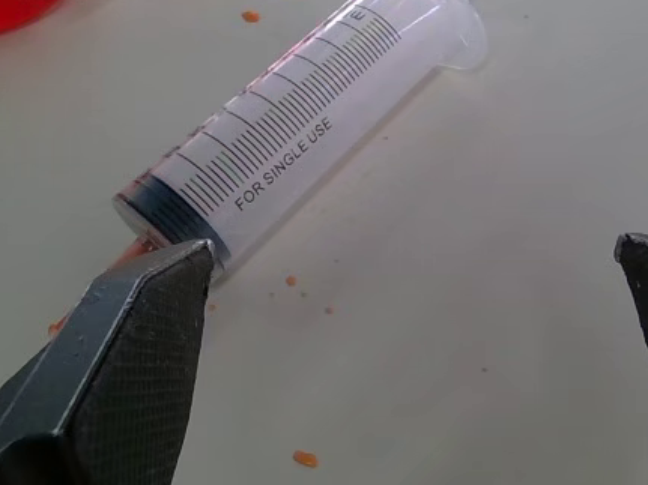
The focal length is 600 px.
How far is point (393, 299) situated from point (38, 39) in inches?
7.92

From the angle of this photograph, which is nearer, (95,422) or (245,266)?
(95,422)

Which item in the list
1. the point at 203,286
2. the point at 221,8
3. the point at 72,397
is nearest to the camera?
the point at 72,397

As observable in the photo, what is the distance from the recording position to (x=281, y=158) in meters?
0.183

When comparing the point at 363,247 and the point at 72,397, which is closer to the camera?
the point at 72,397

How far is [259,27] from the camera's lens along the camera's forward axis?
0.244 metres

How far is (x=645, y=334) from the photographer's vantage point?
9.1cm

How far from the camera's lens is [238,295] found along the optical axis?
180 millimetres

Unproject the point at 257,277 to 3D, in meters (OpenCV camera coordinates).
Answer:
(-0.020, 0.010, 0.183)

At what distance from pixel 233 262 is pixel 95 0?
165 mm

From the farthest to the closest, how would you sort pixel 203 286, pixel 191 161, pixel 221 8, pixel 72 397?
pixel 221 8
pixel 191 161
pixel 203 286
pixel 72 397

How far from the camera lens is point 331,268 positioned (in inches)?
7.11

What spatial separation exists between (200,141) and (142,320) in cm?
11.4

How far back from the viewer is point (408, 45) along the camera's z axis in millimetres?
203

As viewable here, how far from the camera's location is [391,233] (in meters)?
0.184

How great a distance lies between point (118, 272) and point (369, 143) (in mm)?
137

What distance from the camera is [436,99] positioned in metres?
0.211

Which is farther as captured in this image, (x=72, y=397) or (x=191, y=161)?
(x=191, y=161)

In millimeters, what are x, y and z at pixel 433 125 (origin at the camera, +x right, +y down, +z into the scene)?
(39, -41, 205)

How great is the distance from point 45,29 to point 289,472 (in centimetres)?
22.8

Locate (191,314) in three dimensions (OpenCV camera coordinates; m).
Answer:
(-0.019, 0.011, 0.090)

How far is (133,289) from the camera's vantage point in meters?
0.075
